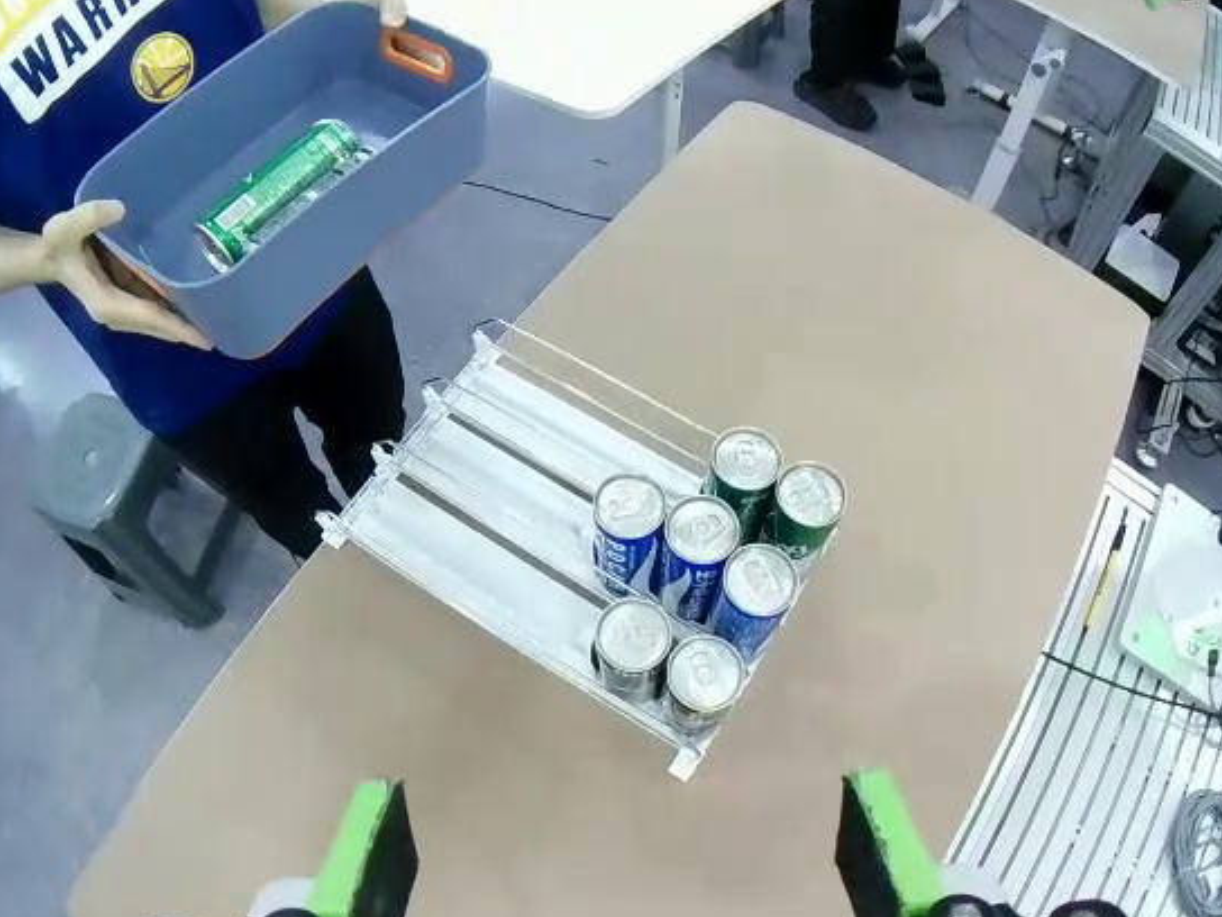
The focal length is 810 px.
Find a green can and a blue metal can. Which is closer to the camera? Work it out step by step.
Green can: pixel (317, 160), depth ~ 48.4 cm
Blue metal can: pixel (762, 578), depth ~ 53.4 cm
Depths: 48.4 < 53.4
Closer to the camera: green can
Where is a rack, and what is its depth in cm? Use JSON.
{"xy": [477, 509], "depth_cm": 70.1}
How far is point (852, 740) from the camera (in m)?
0.633
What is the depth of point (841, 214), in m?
0.858
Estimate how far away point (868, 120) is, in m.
2.194
